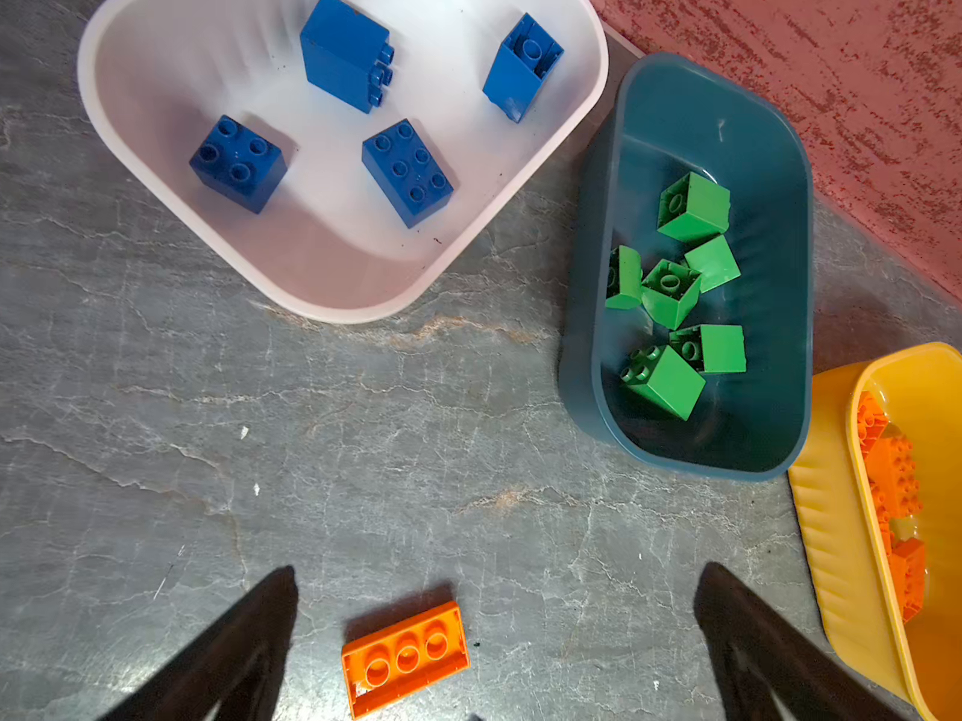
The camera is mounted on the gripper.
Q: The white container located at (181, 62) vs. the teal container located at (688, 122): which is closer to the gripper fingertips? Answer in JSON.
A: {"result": "white container"}
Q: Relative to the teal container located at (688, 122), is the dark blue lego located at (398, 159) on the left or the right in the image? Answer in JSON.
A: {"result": "left"}
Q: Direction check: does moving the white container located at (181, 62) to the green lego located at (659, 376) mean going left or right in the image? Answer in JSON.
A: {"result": "right"}
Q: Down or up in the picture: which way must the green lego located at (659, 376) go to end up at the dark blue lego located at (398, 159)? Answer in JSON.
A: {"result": "up"}
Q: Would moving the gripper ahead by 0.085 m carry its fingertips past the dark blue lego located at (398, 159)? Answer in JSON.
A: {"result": false}
